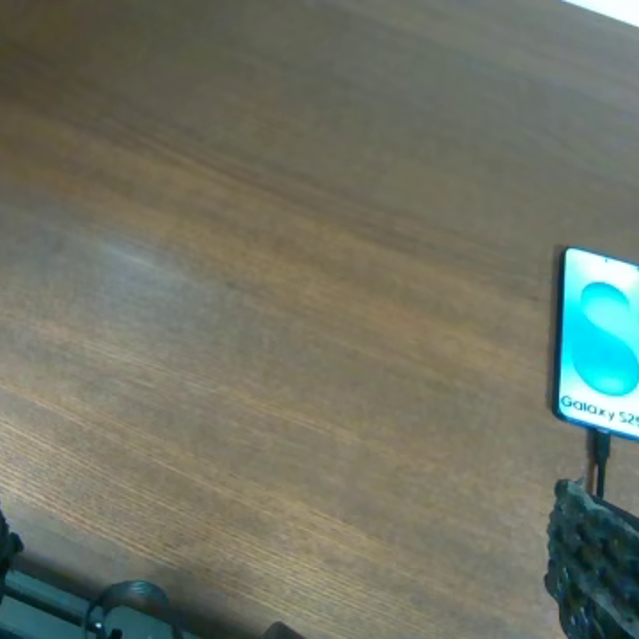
- How much do the fingers need to go left or right to get in line with the phone, in centimeters?
- 25cm to the right
- Along the viewing direction, how far away is the phone, in centimeters?
- 44cm
